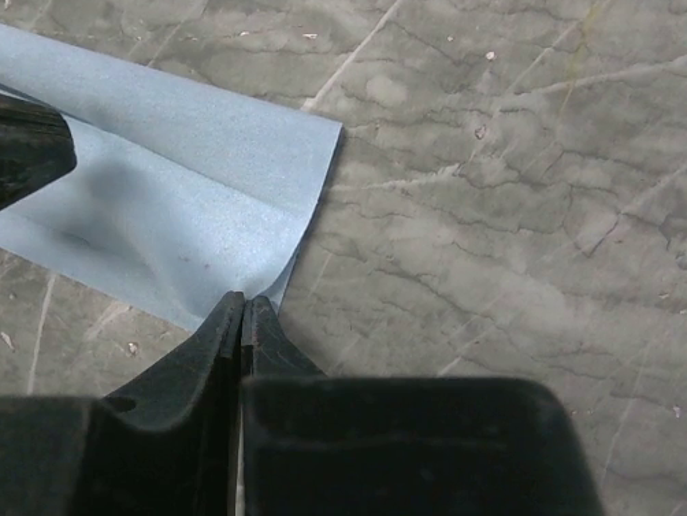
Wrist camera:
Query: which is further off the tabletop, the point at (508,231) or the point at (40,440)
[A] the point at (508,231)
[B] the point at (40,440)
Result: [B] the point at (40,440)
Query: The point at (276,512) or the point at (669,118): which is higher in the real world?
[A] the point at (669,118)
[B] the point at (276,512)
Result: [B] the point at (276,512)
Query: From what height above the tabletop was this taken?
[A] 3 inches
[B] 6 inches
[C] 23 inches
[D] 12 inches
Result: [B] 6 inches
